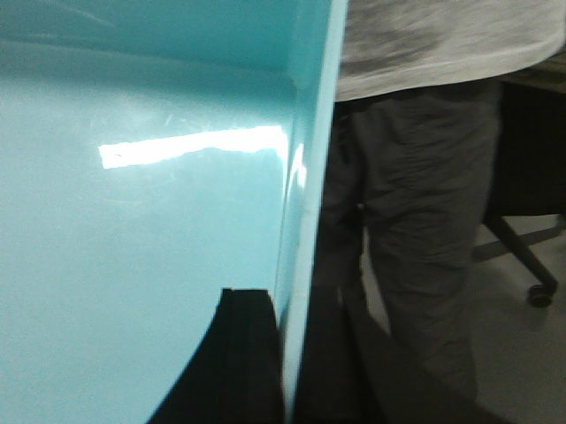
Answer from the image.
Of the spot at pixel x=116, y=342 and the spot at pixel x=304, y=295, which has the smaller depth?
The spot at pixel x=304, y=295
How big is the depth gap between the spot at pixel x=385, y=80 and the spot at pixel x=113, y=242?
0.317 m
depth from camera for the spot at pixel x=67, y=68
0.206 m
